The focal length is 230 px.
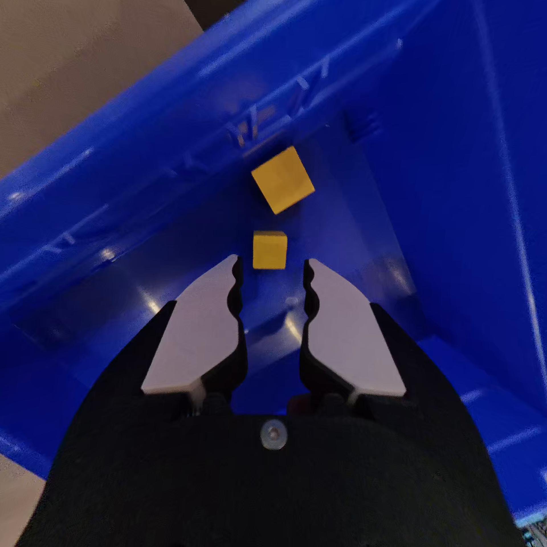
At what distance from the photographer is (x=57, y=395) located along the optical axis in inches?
6.51

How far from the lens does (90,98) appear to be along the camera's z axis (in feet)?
0.41

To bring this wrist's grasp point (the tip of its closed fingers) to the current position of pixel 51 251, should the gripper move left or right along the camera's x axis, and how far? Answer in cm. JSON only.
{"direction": "left", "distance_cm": 7.6}

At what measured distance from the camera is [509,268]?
0.313ft

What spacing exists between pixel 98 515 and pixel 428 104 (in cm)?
14.6

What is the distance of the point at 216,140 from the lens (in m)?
0.07

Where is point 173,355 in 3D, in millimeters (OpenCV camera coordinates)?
(-31, 26, 71)

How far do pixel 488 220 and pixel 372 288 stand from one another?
0.09 meters

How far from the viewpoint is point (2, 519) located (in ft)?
0.77

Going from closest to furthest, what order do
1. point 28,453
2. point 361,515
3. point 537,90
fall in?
1. point 361,515
2. point 537,90
3. point 28,453

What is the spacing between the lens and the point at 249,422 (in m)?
0.05

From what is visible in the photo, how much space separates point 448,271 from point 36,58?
24.5 cm

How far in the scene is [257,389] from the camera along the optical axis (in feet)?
0.65

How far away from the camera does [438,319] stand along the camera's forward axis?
6.68 inches

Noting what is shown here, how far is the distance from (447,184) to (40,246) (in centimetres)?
15.3

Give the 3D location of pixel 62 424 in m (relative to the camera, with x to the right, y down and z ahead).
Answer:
(-0.146, 0.104, 0.159)

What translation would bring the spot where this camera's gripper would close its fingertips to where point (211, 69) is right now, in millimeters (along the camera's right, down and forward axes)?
(-12, -31, -102)

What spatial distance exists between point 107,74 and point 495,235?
200 mm

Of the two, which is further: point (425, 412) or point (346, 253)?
point (346, 253)

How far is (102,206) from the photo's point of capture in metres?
0.07

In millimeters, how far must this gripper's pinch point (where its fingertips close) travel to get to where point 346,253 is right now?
54

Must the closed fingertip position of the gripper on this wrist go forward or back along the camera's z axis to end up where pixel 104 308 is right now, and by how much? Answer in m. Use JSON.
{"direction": "forward", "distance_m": 0.019}

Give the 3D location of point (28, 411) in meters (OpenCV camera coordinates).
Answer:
(-0.157, 0.089, 0.147)

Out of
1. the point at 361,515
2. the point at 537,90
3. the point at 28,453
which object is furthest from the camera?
the point at 28,453

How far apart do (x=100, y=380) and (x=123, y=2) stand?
0.560ft

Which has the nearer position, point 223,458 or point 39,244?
point 223,458

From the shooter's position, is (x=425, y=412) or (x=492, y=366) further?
(x=492, y=366)
